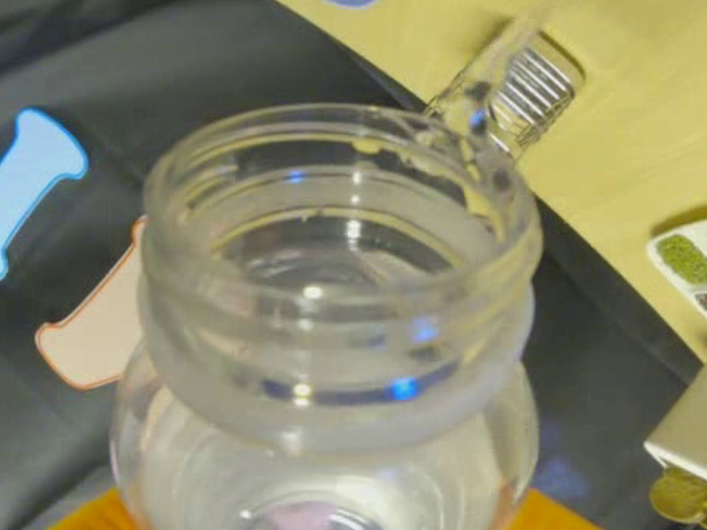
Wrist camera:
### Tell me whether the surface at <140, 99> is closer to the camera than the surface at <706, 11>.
no

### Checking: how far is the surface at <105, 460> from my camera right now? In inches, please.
25.6 inches

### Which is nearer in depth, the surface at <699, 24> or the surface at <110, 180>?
the surface at <699, 24>

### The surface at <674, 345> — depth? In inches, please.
26.1 inches

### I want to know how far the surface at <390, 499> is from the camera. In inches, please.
3.2 inches

